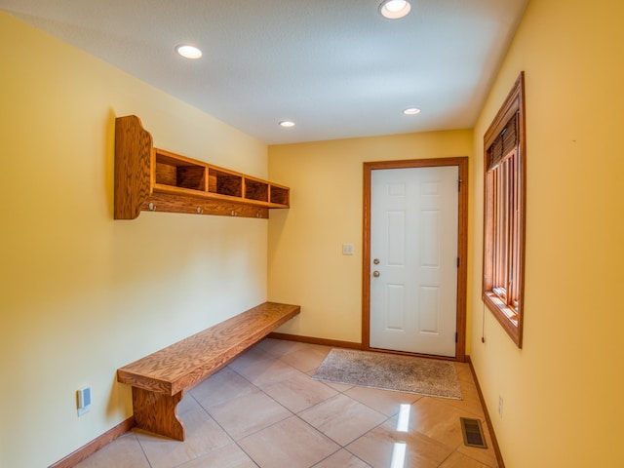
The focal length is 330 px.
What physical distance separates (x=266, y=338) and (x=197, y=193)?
7.63 ft

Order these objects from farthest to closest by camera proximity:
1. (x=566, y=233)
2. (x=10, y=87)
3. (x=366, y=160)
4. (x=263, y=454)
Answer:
(x=366, y=160) > (x=263, y=454) > (x=10, y=87) > (x=566, y=233)

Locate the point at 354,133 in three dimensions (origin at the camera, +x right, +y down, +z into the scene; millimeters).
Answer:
(454, -1080, 3492)

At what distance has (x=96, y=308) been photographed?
2.00 meters

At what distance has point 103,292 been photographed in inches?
80.3

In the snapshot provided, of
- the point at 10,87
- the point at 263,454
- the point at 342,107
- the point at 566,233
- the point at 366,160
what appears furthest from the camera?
the point at 366,160

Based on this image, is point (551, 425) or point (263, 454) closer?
point (551, 425)

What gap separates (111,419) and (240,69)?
2393mm

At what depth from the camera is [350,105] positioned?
2721mm

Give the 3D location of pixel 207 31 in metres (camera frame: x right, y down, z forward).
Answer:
(-0.54, -1.05, 1.70)

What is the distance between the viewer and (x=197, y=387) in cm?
279

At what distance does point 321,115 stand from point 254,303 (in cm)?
219

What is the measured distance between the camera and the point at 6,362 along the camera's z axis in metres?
1.59

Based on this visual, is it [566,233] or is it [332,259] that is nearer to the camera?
[566,233]

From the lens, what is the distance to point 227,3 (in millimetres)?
1486

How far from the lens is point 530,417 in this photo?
54.9 inches

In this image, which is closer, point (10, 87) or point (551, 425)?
point (551, 425)

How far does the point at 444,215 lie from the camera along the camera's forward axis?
338 centimetres

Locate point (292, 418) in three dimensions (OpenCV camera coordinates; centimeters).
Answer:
(-14, 133, 235)

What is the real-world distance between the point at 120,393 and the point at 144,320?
47cm

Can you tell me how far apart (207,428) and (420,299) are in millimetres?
2331

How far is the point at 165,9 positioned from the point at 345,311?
311 centimetres

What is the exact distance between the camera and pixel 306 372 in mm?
3084
